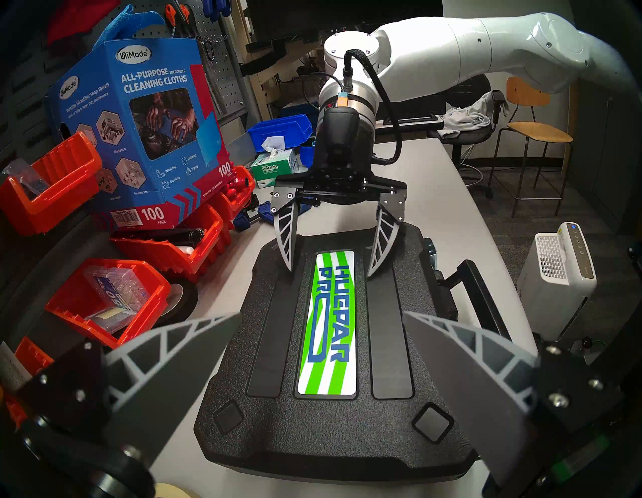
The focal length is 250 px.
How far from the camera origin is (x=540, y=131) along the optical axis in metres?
1.42

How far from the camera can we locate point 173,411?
66mm

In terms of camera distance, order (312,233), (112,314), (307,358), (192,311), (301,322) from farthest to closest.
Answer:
(312,233)
(192,311)
(112,314)
(301,322)
(307,358)

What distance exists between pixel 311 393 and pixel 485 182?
2590 mm

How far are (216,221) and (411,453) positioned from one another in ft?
1.29

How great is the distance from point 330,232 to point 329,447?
1.324 feet

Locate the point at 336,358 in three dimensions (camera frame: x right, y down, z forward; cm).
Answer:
(1.3, 8.5, 18.6)

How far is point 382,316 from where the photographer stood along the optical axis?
0.675ft

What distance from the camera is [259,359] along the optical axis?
7.81 inches

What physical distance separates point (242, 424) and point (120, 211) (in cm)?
32.3

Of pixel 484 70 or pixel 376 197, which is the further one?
pixel 484 70

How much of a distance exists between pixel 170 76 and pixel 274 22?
0.46 m

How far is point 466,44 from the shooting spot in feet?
0.85

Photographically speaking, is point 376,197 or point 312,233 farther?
point 312,233

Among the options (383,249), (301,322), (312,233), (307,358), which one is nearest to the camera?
(307,358)

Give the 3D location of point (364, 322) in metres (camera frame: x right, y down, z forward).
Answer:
(0.038, 0.062, 0.206)

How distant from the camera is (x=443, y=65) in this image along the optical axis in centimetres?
28.1

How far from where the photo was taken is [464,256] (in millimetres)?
384

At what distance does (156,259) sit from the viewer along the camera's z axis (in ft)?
1.14

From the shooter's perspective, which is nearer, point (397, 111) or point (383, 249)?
point (383, 249)

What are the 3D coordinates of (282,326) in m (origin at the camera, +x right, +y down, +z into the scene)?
(-0.035, 0.070, 0.220)

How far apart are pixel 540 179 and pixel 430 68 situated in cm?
261.2

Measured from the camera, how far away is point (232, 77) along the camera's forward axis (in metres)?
0.71
